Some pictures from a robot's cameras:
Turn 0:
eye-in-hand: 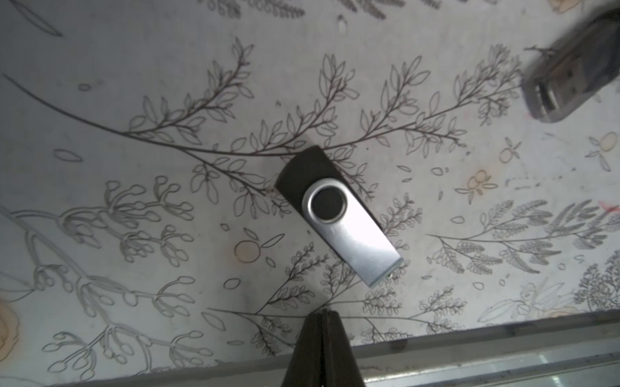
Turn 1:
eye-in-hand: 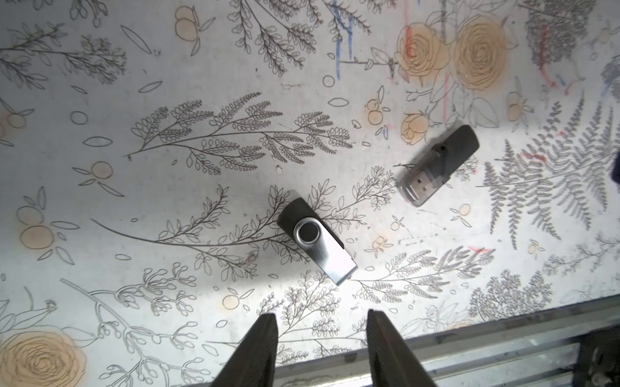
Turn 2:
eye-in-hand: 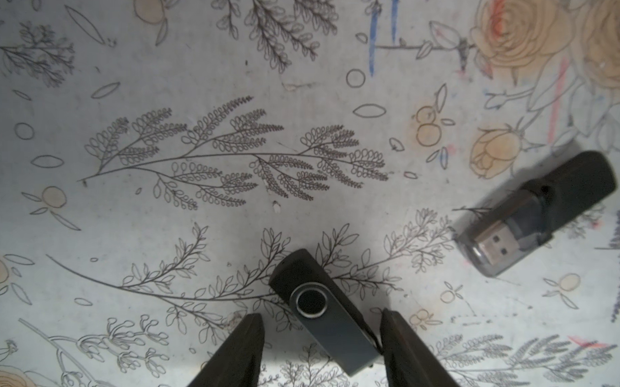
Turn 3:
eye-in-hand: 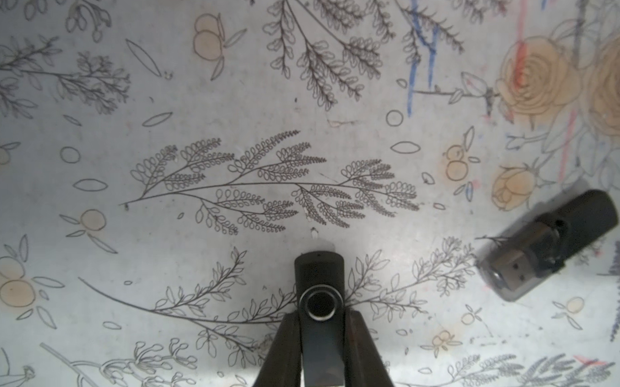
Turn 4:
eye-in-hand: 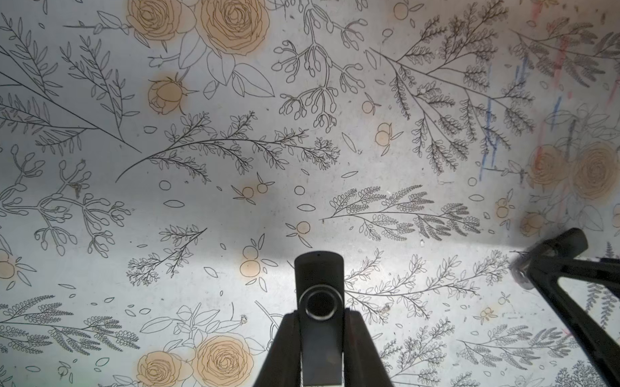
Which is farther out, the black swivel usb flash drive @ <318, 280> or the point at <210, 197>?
the point at <210, 197>
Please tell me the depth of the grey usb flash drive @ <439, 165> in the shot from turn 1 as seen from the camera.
13.2cm
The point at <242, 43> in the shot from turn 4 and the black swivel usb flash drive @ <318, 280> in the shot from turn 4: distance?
12.4cm
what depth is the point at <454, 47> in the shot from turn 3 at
7.7cm
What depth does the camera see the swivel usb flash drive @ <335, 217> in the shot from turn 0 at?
7.5cm
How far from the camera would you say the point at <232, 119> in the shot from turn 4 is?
13.3cm
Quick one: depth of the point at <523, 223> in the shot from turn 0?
10.0cm
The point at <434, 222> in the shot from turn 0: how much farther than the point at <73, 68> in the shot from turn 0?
3.0cm
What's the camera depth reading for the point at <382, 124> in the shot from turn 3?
8.1cm
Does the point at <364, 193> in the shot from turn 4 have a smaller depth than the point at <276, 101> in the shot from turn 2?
no
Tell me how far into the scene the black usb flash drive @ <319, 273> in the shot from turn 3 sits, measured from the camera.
8.6cm
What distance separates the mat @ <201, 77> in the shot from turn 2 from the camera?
7.6cm
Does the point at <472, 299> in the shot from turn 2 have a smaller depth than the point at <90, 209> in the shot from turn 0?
no
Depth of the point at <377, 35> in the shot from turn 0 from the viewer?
7.2cm
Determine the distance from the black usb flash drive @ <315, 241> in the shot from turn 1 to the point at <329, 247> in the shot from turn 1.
1.1cm
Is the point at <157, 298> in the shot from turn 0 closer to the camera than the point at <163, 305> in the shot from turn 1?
yes
